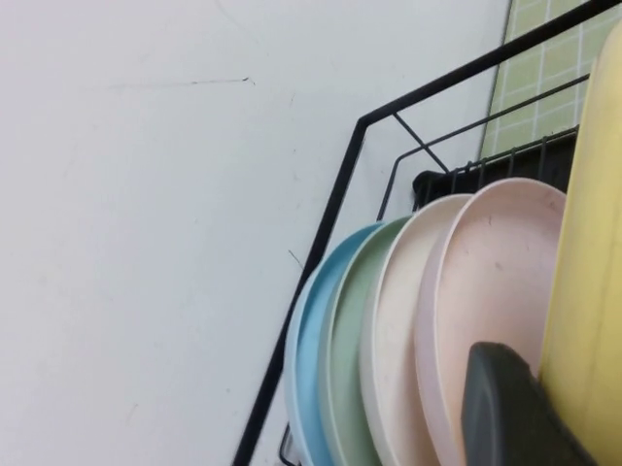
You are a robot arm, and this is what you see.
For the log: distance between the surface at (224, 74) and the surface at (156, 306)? Approximately 168 millimeters.
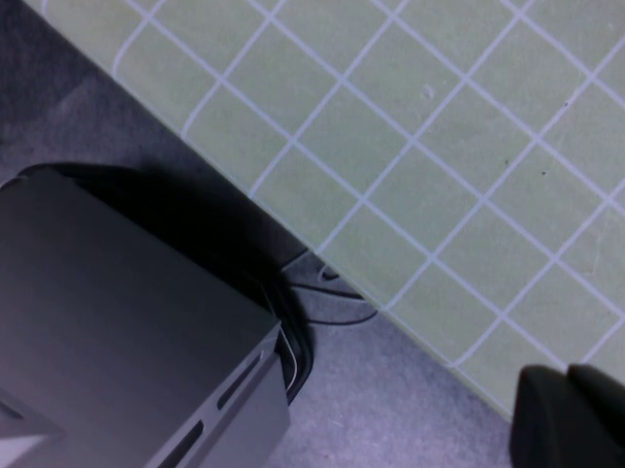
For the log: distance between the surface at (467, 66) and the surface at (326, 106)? Approximately 75 millimeters.
